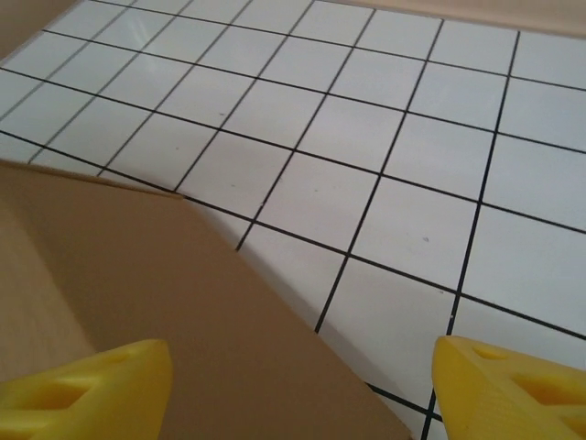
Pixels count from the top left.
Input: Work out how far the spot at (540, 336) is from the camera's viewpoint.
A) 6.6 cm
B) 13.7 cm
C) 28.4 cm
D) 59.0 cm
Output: C) 28.4 cm
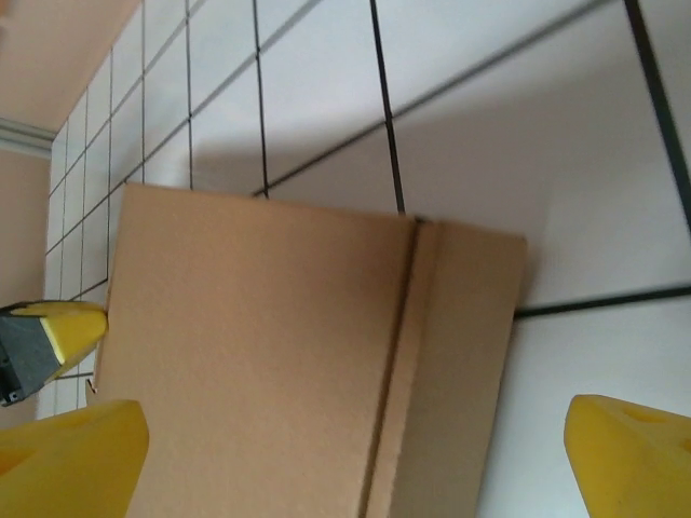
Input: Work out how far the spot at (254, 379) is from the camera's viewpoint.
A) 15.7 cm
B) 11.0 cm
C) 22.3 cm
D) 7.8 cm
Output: A) 15.7 cm
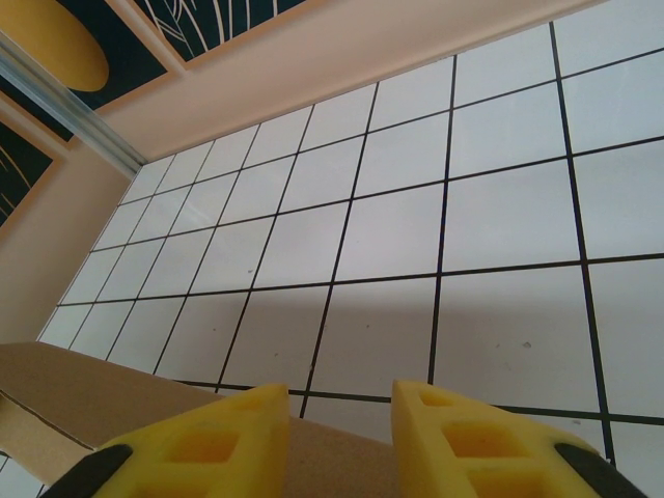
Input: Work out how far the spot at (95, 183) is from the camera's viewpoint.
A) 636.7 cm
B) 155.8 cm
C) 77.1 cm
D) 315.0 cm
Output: C) 77.1 cm
